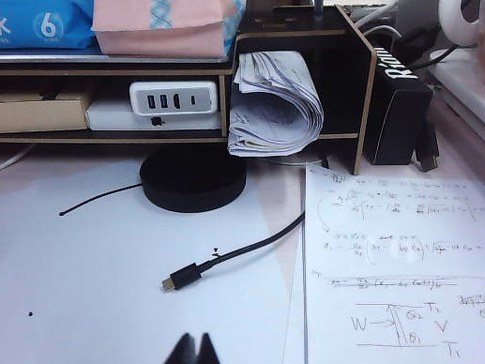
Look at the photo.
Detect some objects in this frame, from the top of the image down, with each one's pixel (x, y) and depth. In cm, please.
- black box: [400, 103]; 39.3 cm
- black round disc: [192, 178]; 38.1 cm
- black USB cable: [191, 273]; 29.5 cm

